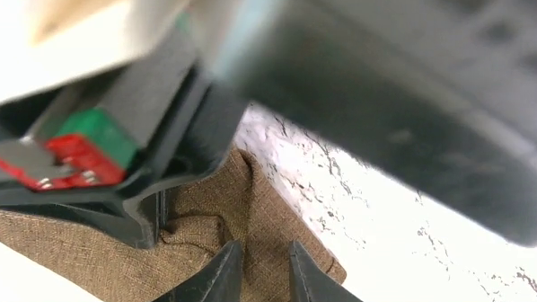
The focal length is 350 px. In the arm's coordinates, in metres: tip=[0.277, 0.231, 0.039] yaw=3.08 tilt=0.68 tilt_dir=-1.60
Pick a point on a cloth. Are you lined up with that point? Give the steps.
Cloth: pixel (231, 205)
Where the gripper would land if it went straight down: (265, 242)
Gap right in the image ≈ -0.015 m
Gap up in the image ≈ 0.016 m
Image right, in the arm's axes = (cos(yaw), sin(yaw)) = (cos(3.08), sin(3.08)) = (-0.998, 0.062)
Image up, in the arm's axes = (-sin(yaw), cos(yaw)) = (-0.062, -0.998)
Move = gap right · image right + gap up · image up = -0.015 · (-0.998, 0.062) + 0.016 · (-0.062, -0.998) = (0.014, -0.017) m
Goal = tip + move = (0.277, 0.231) + (0.014, -0.017) = (0.291, 0.214) m
Length of the move = √(0.014² + (-0.017)²) = 0.022 m
Lined up (within 0.02 m)? 0.022 ≥ 0.02, so no
